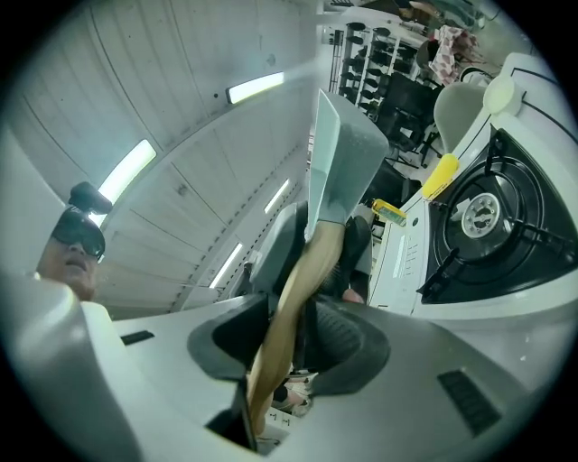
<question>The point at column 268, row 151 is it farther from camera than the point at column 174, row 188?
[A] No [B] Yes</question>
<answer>B</answer>
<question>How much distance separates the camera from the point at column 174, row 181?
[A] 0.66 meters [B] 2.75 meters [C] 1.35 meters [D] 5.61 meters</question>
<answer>C</answer>
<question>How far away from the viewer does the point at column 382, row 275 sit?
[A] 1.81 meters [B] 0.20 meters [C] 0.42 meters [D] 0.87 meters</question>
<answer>C</answer>
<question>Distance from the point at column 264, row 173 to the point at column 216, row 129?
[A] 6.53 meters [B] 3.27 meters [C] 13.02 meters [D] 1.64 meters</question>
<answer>D</answer>
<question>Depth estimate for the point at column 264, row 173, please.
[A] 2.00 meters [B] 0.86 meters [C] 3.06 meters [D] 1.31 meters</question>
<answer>C</answer>
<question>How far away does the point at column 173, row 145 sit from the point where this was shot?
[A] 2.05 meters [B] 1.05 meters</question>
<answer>B</answer>
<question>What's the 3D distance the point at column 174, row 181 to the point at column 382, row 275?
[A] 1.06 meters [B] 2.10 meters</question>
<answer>B</answer>
